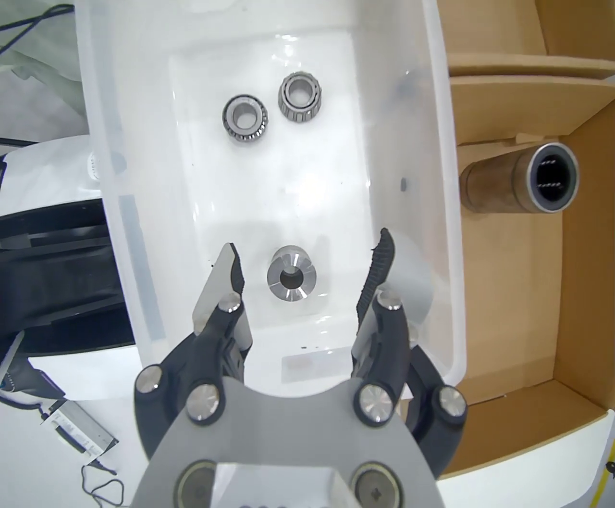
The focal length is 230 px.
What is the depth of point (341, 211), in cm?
21.9
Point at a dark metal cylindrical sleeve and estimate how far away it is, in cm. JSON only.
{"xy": [532, 175], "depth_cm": 14.7}
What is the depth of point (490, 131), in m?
0.191
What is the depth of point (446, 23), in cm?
19.4
